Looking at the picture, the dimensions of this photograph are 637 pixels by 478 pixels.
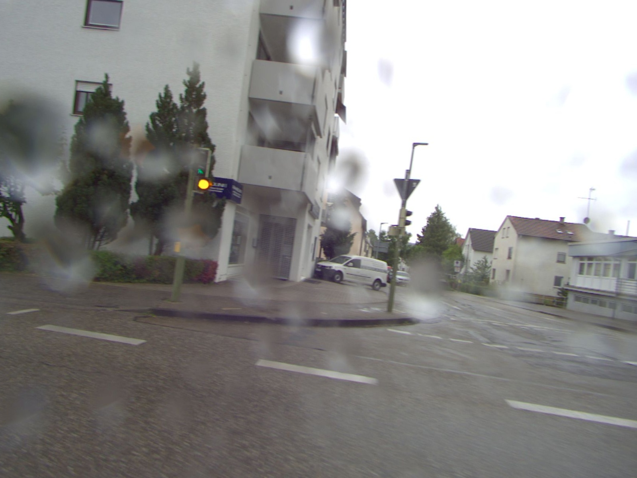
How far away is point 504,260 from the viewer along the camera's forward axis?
5203cm

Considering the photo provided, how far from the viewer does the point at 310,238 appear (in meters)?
20.2

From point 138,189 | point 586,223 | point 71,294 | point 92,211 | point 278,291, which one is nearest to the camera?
point 71,294

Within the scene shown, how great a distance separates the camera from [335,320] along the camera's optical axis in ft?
28.2

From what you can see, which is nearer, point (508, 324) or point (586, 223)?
point (508, 324)

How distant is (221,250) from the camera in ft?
40.3

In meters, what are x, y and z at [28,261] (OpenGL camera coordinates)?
(-6.41, -0.49, -8.62)

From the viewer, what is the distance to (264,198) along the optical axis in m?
16.6

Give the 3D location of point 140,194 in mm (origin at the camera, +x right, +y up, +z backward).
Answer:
(-4548, 1078, -10033)

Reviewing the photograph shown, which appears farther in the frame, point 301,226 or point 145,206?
point 301,226

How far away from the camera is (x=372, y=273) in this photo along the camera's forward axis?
23.8m

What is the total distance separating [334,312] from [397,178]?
15.5 ft

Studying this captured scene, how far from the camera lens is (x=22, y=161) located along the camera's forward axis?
922 cm

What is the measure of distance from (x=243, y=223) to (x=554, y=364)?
12.1 meters

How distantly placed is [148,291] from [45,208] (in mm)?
6739

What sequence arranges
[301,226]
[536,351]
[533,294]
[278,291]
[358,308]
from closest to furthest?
[536,351] < [358,308] < [278,291] < [301,226] < [533,294]

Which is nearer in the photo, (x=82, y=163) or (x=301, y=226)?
(x=82, y=163)

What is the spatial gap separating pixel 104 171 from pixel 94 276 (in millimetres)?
2352

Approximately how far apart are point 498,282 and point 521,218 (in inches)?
354

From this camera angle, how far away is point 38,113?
1272 cm

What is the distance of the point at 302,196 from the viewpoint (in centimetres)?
1442

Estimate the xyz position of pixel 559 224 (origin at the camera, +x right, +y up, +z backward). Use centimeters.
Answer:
(3098, 173, -5102)

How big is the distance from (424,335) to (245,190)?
8094mm
